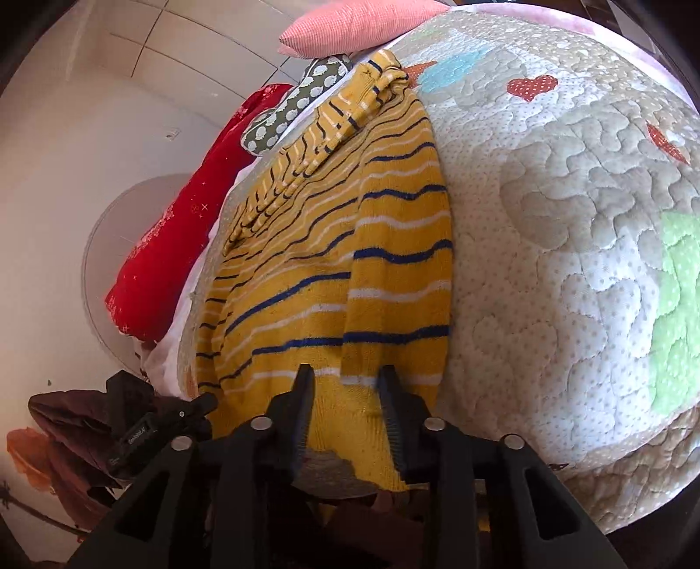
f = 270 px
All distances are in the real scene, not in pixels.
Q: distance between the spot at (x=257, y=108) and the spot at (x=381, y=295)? Approx. 137.8 cm
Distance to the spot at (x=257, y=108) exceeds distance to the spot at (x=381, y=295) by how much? Approx. 90.2 cm
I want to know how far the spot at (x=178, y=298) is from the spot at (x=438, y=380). Approx. 96.8 cm
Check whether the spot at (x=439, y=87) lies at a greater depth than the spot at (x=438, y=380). Yes
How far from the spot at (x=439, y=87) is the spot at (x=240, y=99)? Approx. 248.5 cm
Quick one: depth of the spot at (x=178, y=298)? Approx. 83.4 cm
